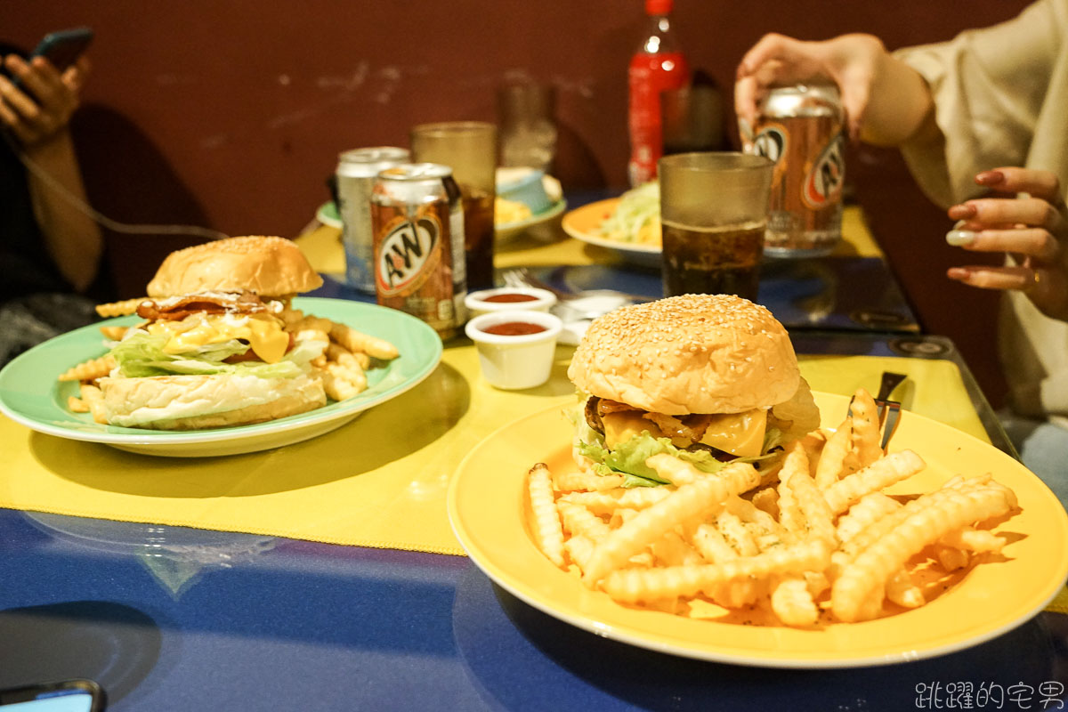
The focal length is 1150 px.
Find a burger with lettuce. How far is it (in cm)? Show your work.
Pixel: (687, 386)
Endpoints: (580, 395), (802, 378)
Span in the image = sqrt((802 - 580)^2 + (395 - 378)^2) = 223 px
Actual span ≈ 11.3 cm
Distance from the camera = focal length * actual span / span in the image = 1150 * 11.3 / 223 = 58.3 cm
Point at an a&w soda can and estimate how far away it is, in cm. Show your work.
Pixel: (420, 245)
Endpoints: (407, 164), (443, 338)
Span in the image = sqrt((443 - 407)^2 + (338 - 164)^2) = 178 px
Actual span ≈ 12.0 cm
Distance from the camera = focal length * actual span / span in the image = 1150 * 12.0 / 178 = 77.5 cm
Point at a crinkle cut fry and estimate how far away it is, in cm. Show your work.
Pixel: (712, 573)
Endpoints: (605, 590), (828, 552)
Span in the image = sqrt((828 - 605)^2 + (590 - 552)^2) = 226 px
Actual span ≈ 9.2 cm
Distance from the camera = focal length * actual span / span in the image = 1150 * 9.2 / 226 = 46.8 cm
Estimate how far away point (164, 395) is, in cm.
62.7
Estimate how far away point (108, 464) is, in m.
0.64
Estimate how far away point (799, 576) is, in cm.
48.0
